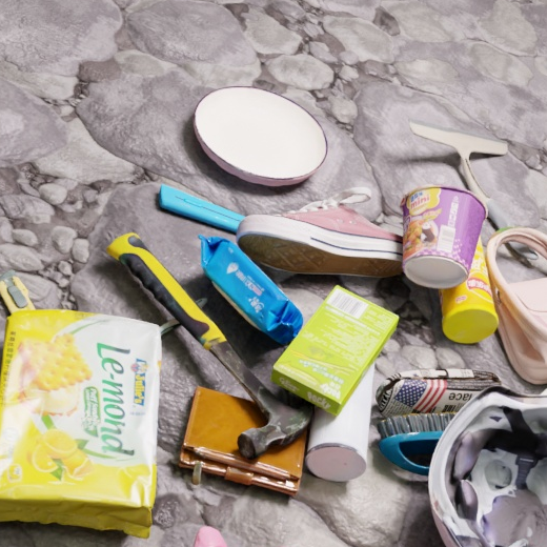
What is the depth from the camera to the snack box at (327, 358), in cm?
107.7
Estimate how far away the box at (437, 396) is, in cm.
115.2
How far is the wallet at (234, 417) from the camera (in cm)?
103.2
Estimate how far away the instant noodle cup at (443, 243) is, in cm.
121.9
